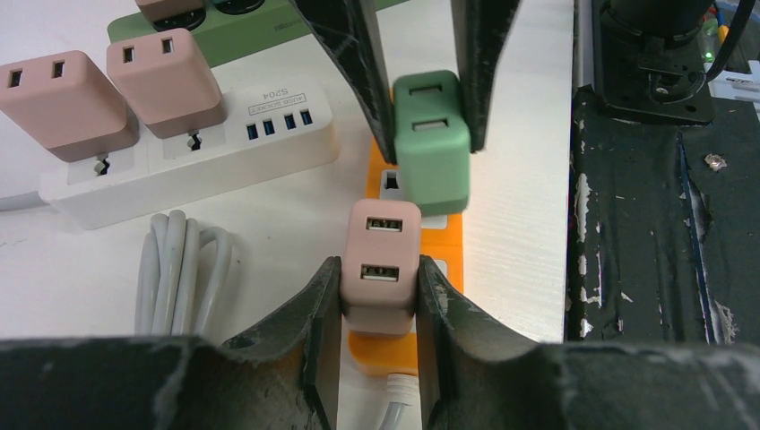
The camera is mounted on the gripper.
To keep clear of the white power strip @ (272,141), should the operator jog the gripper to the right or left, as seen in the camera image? right
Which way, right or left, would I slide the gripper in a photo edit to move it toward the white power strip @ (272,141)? left
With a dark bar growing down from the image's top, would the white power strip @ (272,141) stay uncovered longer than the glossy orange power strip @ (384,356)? no
